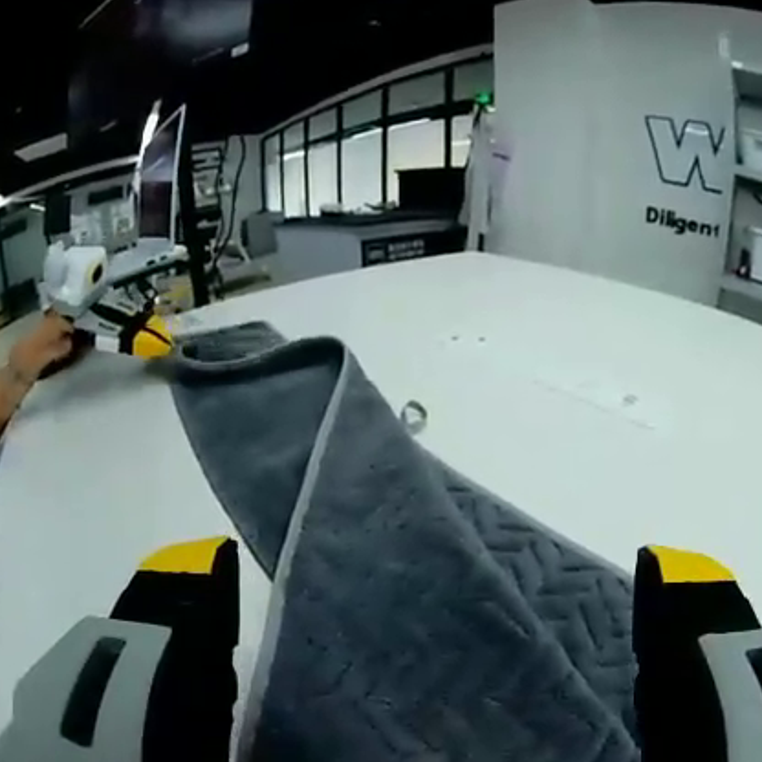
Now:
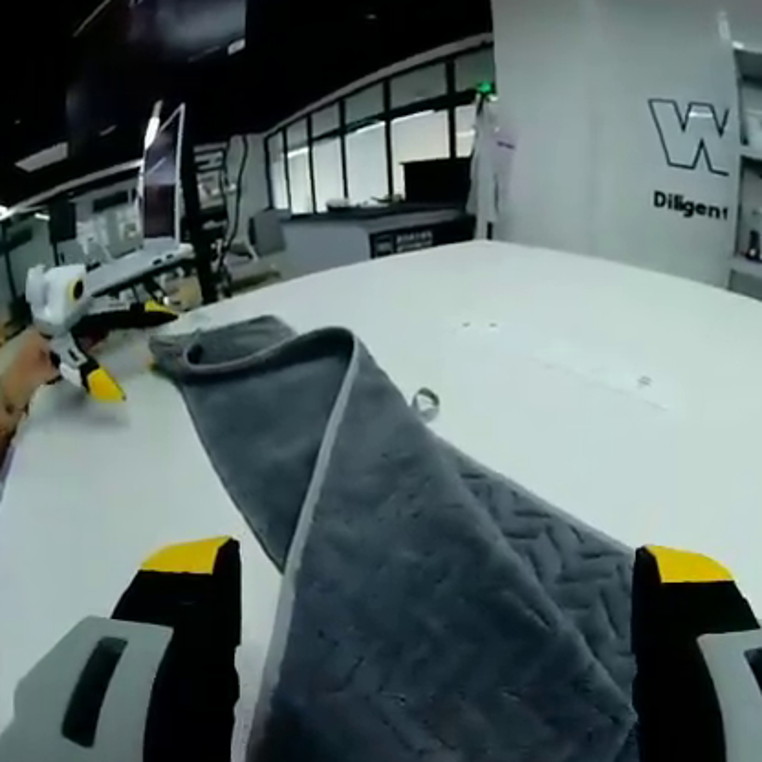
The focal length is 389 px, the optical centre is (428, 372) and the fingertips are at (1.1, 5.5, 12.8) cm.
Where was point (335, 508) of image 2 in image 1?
[323, 518]
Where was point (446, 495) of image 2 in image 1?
[431, 507]
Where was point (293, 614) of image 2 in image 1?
[283, 621]
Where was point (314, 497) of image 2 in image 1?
[303, 506]
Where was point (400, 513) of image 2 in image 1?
[386, 525]
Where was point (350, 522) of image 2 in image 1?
[338, 533]
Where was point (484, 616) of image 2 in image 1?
[467, 626]
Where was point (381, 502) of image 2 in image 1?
[369, 514]
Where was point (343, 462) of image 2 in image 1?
[332, 472]
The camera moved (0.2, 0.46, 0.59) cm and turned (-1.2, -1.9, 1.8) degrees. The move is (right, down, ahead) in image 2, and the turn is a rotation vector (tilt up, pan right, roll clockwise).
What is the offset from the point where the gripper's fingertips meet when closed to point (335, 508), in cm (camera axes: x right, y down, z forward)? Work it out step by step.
Same point in image 1: (323, 518)
Lens distortion: small
With the camera's turn undone = (323, 518) rotated by (1.2, 1.9, -1.8) degrees = (342, 511)
Disparity in x = 342 - 335 = 7 px, too small to triangulate
Depth ≈ 20.1 cm
Right of the camera ≈ -5.1 cm
Down from the camera ≈ 7.5 cm
Offset = (right, down, depth) - fingertips = (-5.1, 7.5, 20.1) - (1.1, 5.5, 12.8) = (-6.2, 2.0, 7.3) cm
Is that point where the fingertips would close? no
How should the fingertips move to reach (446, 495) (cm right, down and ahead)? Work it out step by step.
Same point in image 1: (431, 507)
Lens distortion: small
With the camera's turn undone = (431, 507) rotated by (1.2, 1.9, -1.8) degrees = (448, 498)
Disparity in y = 498 - 495 = 3 px, too small to triangulate
Depth ≈ 20.4 cm
Right of the camera ≈ 1.0 cm
Down from the camera ≈ 6.7 cm
Offset = (right, down, depth) - fingertips = (1.0, 6.7, 20.4) - (1.1, 5.5, 12.8) = (-0.1, 1.2, 7.6) cm
Is that point where the fingertips would close? no
